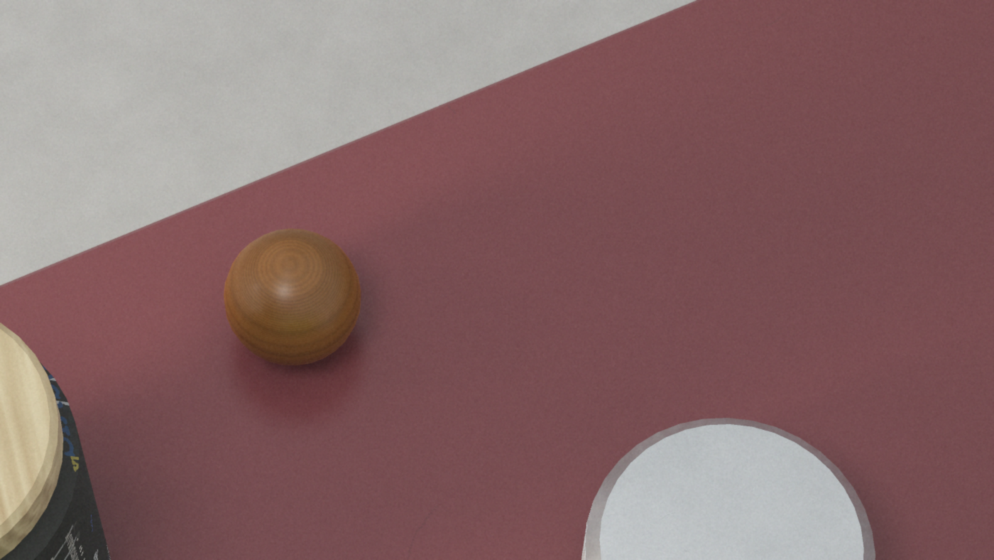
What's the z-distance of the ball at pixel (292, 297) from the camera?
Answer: 0.803 meters
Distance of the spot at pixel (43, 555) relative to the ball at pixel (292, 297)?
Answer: 0.136 meters
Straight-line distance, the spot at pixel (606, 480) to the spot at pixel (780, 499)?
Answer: 0.051 meters
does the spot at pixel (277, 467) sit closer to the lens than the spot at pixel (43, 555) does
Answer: no
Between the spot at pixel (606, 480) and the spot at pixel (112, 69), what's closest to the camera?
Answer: the spot at pixel (606, 480)
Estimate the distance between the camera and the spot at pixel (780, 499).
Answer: 0.782 meters
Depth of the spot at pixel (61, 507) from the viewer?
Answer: 0.702 meters
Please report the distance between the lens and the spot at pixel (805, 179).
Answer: 0.875 meters
